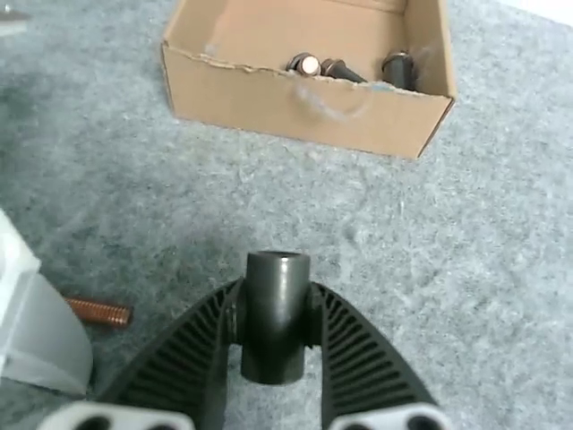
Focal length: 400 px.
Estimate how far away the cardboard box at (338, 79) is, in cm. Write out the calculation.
Actual size: about 15.1 cm
Edges: (166, 79), (453, 79)
Size in the image = 453 - 166 = 287 px
Distance = focal length * actual size / size in the image = 400 * 15.1 / 287 = 21.0 cm
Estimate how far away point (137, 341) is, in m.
0.17
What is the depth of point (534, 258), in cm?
21.9
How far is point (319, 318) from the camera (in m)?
0.12
